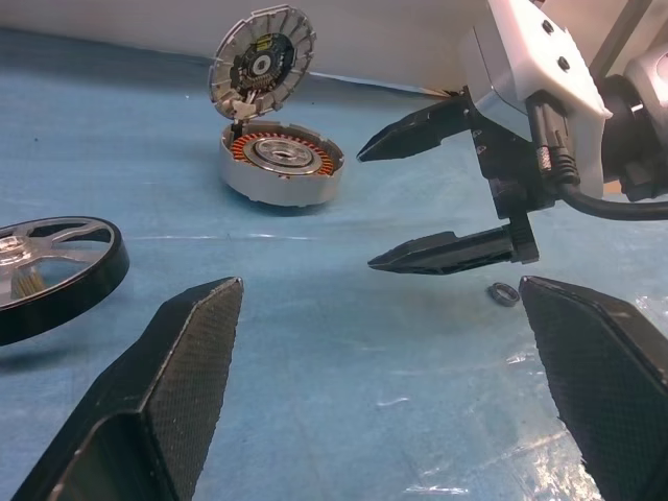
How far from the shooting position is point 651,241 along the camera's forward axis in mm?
432

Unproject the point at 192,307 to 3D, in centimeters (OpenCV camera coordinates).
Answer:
(-2.7, 1.0, 7.8)

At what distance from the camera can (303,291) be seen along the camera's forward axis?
0.794 feet

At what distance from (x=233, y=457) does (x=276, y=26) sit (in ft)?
0.867

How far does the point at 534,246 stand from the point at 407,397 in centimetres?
9.6

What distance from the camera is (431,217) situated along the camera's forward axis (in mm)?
351

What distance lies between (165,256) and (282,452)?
0.132m

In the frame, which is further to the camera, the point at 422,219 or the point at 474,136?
the point at 422,219

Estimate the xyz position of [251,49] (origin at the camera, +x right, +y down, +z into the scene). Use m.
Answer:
(-0.059, -0.141, 0.281)

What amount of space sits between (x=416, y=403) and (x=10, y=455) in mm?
168

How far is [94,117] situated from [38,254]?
0.220 metres

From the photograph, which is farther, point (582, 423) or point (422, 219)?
point (422, 219)

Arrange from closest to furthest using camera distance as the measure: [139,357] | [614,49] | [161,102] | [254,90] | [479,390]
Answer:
[139,357] → [479,390] → [254,90] → [161,102] → [614,49]

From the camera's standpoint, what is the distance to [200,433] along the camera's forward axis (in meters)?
0.077

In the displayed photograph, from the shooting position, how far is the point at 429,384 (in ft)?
0.694

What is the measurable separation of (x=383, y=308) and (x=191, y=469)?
0.600ft

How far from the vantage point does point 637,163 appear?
0.176 meters

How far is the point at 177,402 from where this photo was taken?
0.224 feet

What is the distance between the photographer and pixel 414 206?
36.1cm

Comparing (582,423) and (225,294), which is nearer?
(582,423)

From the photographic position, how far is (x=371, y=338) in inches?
8.89

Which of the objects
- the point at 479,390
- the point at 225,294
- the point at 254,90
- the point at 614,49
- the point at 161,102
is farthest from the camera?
the point at 614,49

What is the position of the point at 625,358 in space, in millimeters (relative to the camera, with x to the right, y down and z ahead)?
(46, 17, 65)
